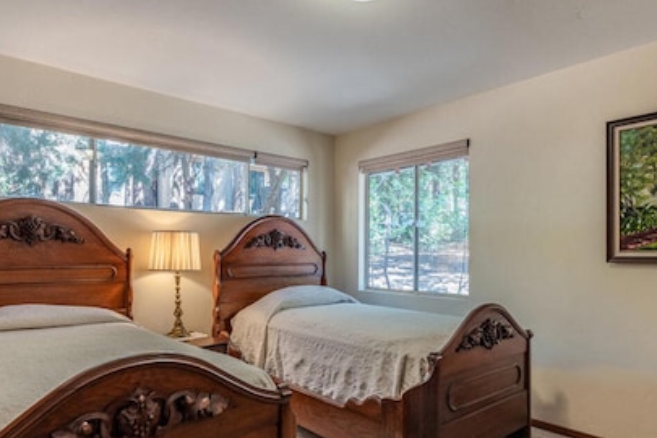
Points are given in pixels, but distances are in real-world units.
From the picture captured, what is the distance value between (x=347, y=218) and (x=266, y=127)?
120cm

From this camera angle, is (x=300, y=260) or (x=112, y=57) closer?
(x=112, y=57)

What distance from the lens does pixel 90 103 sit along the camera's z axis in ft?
10.6

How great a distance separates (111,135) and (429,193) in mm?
2568

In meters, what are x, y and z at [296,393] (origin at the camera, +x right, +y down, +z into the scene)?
(-0.20, 1.12, 2.72)

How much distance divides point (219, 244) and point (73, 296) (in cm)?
117

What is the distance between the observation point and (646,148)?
262 centimetres

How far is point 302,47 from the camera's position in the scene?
110 inches

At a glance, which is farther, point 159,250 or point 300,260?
point 300,260

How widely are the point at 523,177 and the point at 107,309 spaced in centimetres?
311

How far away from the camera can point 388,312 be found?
3123mm

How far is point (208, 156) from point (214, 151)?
68 millimetres

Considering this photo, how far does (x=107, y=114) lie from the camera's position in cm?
330

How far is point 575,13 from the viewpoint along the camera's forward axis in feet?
7.69

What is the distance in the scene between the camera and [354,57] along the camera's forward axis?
2.90m

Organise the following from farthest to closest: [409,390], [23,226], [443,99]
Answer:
1. [443,99]
2. [23,226]
3. [409,390]

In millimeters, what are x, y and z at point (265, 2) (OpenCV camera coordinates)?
(-310, -1071, 2293)

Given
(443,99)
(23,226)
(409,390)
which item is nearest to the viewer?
(409,390)

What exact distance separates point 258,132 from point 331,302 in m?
1.72

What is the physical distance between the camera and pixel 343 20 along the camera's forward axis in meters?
2.44

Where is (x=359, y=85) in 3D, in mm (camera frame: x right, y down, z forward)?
(239, -989, 3363)

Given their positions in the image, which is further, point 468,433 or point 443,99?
point 443,99

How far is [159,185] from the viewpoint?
3530mm
